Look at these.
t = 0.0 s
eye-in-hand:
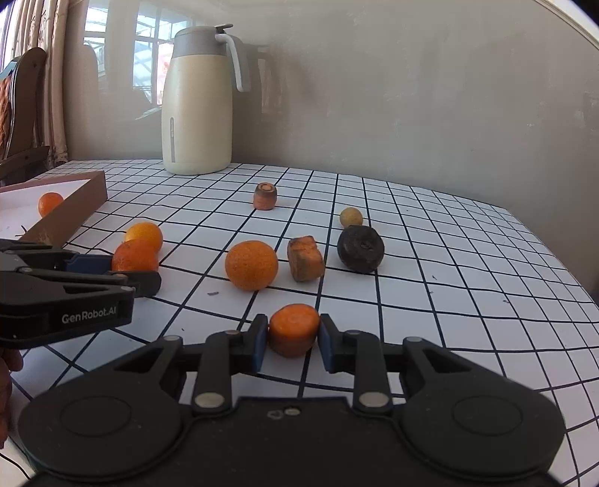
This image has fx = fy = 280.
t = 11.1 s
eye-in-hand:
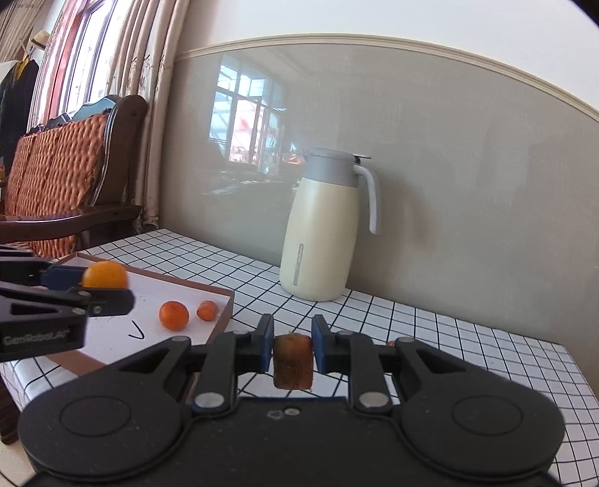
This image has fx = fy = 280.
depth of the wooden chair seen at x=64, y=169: 27 in
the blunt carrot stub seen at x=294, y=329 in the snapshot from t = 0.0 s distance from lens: 5 in
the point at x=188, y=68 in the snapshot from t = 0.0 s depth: 14 in
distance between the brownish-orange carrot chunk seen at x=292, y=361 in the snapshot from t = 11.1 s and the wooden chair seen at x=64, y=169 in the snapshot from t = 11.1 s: 41 in
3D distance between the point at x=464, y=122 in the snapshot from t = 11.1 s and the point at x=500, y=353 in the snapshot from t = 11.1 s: 18 in
